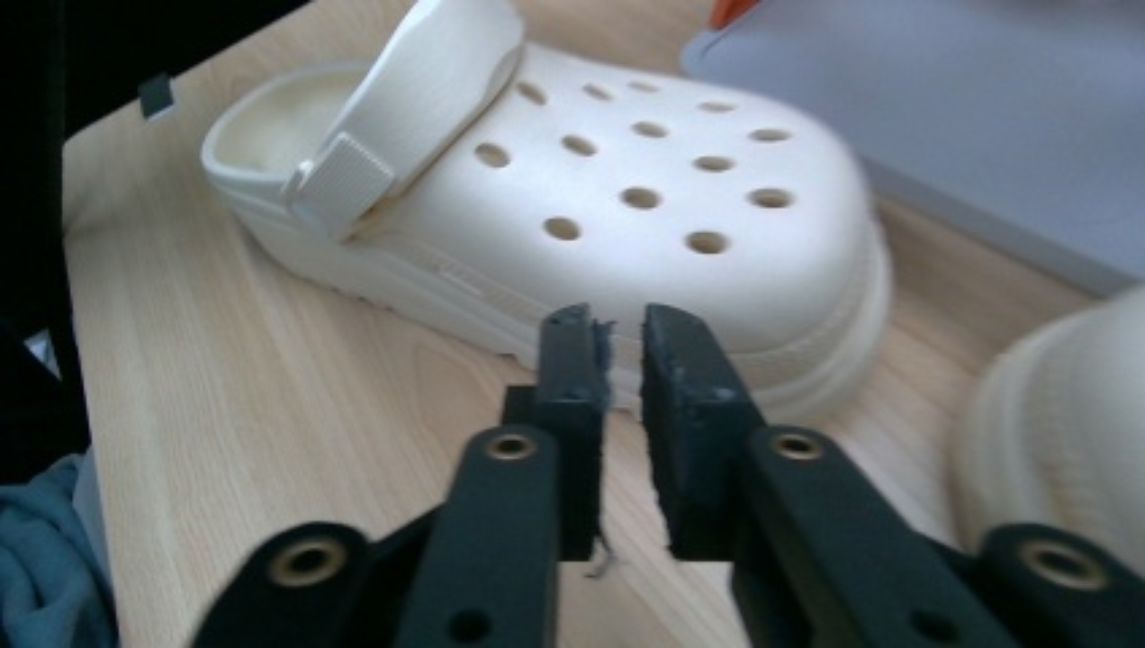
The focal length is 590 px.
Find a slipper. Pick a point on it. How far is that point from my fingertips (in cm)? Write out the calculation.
Where the fingertips would meet: pixel (617, 357), depth ≈ 11.2 cm
Slipper: pixel (490, 182), depth ≈ 15.8 cm
Forward = object depth − fingertip depth = 15.8 − 11.2 = 4.6 cm
Right of the fingertips ≈ -3.1 cm
Down from the fingertips ≈ -4.4 cm
Straight-line distance = √(forward² + right² + down²) = √(4.6² + (-3.1)² + (-4.4)²) = 7.1 cm
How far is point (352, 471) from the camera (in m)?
0.199
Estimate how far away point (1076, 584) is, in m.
0.050
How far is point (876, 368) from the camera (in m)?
0.177
